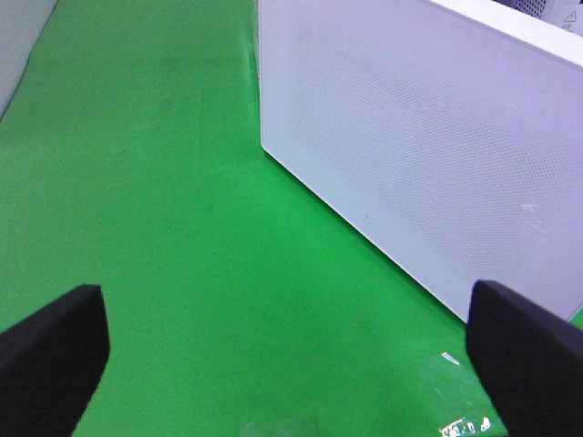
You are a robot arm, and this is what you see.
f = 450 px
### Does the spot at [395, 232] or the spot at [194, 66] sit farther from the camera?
the spot at [194, 66]

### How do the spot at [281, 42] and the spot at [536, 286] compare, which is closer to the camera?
the spot at [536, 286]

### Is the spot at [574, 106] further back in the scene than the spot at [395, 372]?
no

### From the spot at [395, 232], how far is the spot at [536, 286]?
roughly 12.7 cm

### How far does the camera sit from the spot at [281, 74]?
roughly 44.0 cm

